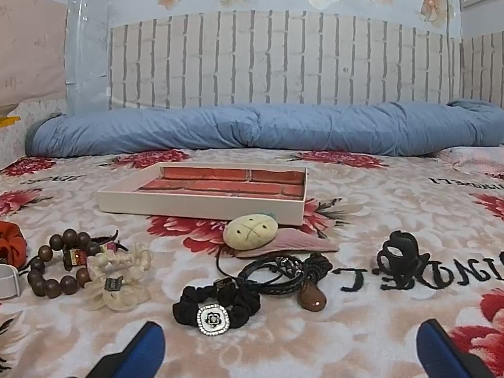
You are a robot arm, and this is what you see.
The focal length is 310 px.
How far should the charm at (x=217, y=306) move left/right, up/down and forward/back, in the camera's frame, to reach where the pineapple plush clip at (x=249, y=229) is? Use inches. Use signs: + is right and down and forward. (0.4, -2.2, 4.1)
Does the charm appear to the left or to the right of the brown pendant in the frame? left
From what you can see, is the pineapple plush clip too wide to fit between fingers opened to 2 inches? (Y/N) N
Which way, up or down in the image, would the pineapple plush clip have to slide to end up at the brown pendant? down
